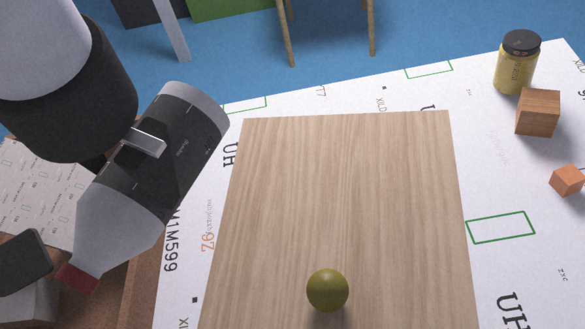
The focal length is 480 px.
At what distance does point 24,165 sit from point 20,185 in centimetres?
3.1

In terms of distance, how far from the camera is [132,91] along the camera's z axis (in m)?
0.288

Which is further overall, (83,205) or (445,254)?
(445,254)

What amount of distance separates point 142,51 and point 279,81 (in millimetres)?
839

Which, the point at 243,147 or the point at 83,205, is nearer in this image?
the point at 83,205

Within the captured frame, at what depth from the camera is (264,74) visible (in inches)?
89.55

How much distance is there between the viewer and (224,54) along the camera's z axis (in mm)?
2420

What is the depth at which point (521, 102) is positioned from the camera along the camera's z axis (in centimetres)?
74.5

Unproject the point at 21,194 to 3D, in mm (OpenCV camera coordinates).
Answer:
(-394, 44, 694)

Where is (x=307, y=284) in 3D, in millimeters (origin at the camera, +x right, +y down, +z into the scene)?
(20, 158, 626)

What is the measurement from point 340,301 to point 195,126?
332 millimetres

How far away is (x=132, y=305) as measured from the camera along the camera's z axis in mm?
620

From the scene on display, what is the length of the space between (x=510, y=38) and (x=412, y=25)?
1.636m

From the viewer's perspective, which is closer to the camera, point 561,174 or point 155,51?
point 561,174

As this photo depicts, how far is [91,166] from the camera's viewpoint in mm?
379

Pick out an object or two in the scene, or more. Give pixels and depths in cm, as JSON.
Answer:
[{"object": "ball", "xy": [327, 290], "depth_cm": 60.4}, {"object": "bottle", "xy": [126, 207], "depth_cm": 35.3}, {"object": "cube", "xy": [567, 180], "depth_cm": 67.4}, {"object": "jar", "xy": [516, 61], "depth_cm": 76.8}]

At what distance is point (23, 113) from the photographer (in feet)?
0.770

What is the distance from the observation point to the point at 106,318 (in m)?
0.686
